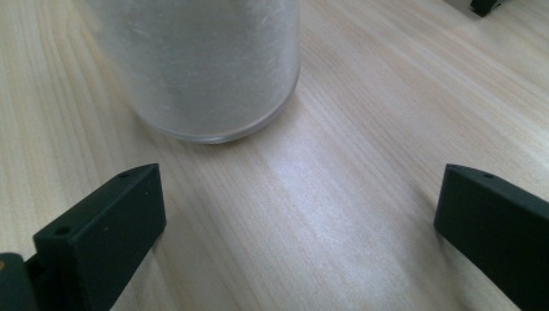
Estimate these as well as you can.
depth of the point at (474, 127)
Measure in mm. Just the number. 150
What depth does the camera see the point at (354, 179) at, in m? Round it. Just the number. 0.13
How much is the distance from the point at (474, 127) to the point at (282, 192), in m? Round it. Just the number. 0.11
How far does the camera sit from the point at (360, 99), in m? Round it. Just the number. 0.16
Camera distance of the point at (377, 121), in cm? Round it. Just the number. 15
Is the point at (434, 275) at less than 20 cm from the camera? Yes
